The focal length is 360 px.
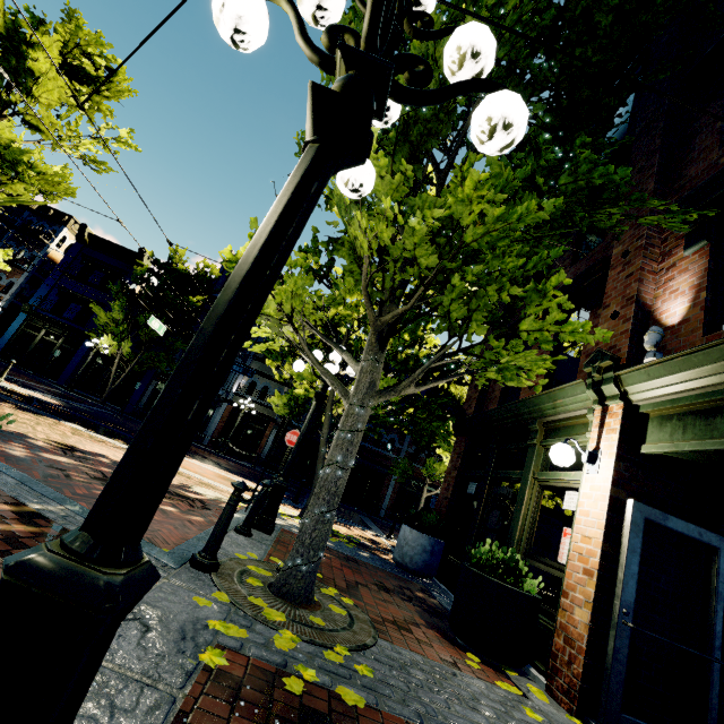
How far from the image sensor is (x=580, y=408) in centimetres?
545

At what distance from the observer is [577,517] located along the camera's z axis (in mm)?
4680

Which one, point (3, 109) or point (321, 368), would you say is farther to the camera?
point (3, 109)

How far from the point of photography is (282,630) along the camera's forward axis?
2975 millimetres

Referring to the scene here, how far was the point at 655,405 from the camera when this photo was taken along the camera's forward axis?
14.4 ft

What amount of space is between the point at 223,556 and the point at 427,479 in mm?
19982

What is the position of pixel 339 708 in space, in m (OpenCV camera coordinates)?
(-0.14, 2.25, 2.35)

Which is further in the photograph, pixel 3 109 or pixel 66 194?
pixel 66 194

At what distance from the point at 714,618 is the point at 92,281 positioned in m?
35.0

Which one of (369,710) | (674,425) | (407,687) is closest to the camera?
(369,710)

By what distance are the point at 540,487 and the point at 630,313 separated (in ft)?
10.0

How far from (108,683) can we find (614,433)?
17.6 ft

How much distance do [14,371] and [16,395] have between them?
45.8 ft

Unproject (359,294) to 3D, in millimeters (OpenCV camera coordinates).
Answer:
(-70, -1678, 9023)

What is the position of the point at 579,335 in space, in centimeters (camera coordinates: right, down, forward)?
(203, -25, 338)

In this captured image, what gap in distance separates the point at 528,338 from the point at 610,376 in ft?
7.10

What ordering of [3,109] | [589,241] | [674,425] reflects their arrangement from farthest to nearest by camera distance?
[3,109] → [589,241] → [674,425]

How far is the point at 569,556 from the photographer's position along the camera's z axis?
14.9 ft

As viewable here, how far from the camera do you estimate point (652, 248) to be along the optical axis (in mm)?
5383

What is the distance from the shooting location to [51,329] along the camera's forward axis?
85.6 feet

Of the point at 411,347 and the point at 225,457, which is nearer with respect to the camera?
the point at 411,347

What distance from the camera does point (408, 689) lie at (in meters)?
2.90

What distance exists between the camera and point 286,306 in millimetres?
4602
